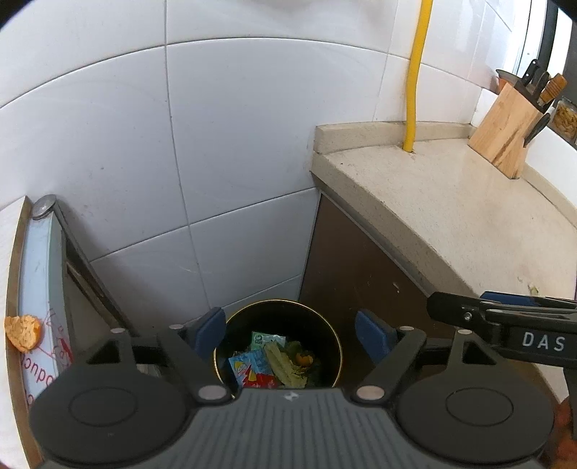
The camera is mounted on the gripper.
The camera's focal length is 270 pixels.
Distance between point 292,435 and point 286,39 please
Give it in inches. Around 13.6 inches, point to point.
what's the real distance point 370,81 to point 353,123
Give it in inches. Straight line: 3.1 inches.
I need to know which of point 386,275 and point 246,241 is farther from the camera. Probably point 246,241.
depth of point 292,435
Give it in inches. Around 1.8 inches.
Measure point 246,241 to point 326,372, straight line. Give it in inches. Best guess: 11.6 inches.
What margin of depth does point 326,372 have over point 370,81, in inches? Point 326,372 is farther by 5.2 inches.
